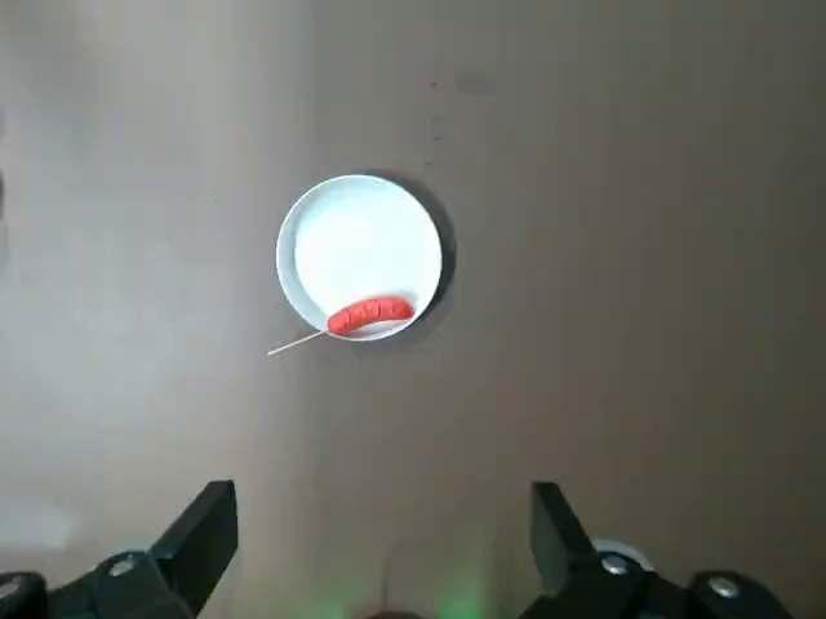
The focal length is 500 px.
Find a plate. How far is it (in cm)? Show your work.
Pixel: (356, 237)
Endpoints: (359, 176), (359, 341)
Span in the image = 341 - 176 = 165 px
Actual span ≈ 18.6 cm
Distance from the camera = focal length · actual span / span in the image = 500 · 18.6 / 165 = 56.4 cm
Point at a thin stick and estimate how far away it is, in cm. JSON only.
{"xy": [311, 335], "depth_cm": 59.6}
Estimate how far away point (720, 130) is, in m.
0.52
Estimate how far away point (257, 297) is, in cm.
59.1
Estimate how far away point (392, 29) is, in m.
0.52
